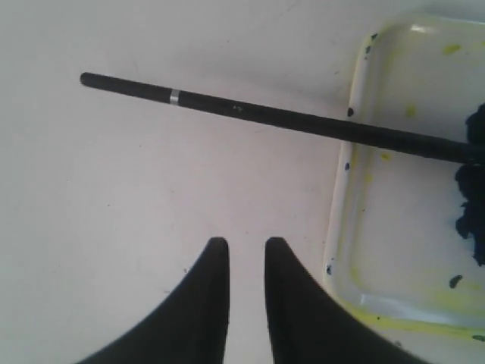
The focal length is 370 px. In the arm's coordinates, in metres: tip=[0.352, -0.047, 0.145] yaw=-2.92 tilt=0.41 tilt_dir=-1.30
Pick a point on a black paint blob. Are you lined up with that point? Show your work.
Black paint blob: pixel (470, 176)
Spot straight below the gripper: (248, 222)
Offset right in the image ≈ 0.142 m
Offset up in the image ≈ 0.030 m
Image right, in the arm's axes = (cos(yaw), sin(yaw)) = (cos(-2.92), sin(-2.92)) = (-0.976, -0.220)
Image up, in the arm's axes = (-sin(yaw), cos(yaw)) = (0.220, -0.976)
Move = offset right · image right + offset up · image up = 0.142 · (-0.976, -0.220) + 0.030 · (0.220, -0.976) = (-0.132, -0.061) m
Target = tip + move = (0.352, -0.047) + (-0.132, -0.061) = (0.220, -0.108) m
Distance to move = √((-0.132)² + (-0.061)²) = 0.145 m
Lined up (within 0.02 m)? 0.145 ≥ 0.02, so no
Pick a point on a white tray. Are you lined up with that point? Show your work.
White tray: pixel (395, 249)
Spot straight below the gripper: (248, 222)
Offset right in the image ≈ 0.095 m
Offset up in the image ≈ -0.017 m
Image right, in the arm's axes = (cos(yaw), sin(yaw)) = (cos(-2.92), sin(-2.92)) = (-0.976, -0.220)
Image up, in the arm's axes = (-sin(yaw), cos(yaw)) = (0.220, -0.976)
Move = offset right · image right + offset up · image up = 0.095 · (-0.976, -0.220) + (-0.017) · (0.220, -0.976) = (-0.096, -0.004) m
Target = tip + move = (0.352, -0.047) + (-0.096, -0.004) = (0.256, -0.051) m
Distance to move = √((-0.096)² + (-0.004)²) = 0.096 m
Lined up (within 0.02 m)? 0.096 ≥ 0.02, so no
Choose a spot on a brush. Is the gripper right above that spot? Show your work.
Brush: pixel (405, 142)
Spot straight below the gripper: (248, 222)
Offset right in the image ≈ 0.094 m
Offset up in the image ≈ 0.050 m
Image right, in the arm's axes = (cos(yaw), sin(yaw)) = (cos(-2.92), sin(-2.92)) = (-0.976, -0.220)
Image up, in the arm's axes = (-sin(yaw), cos(yaw)) = (0.220, -0.976)
Move = offset right · image right + offset up · image up = 0.094 · (-0.976, -0.220) + 0.050 · (0.220, -0.976) = (-0.081, -0.069) m
Target = tip + move = (0.352, -0.047) + (-0.081, -0.069) = (0.271, -0.116) m
Distance to move = √((-0.081)² + (-0.069)²) = 0.106 m
Lined up (within 0.02 m)? 0.106 ≥ 0.02, so no
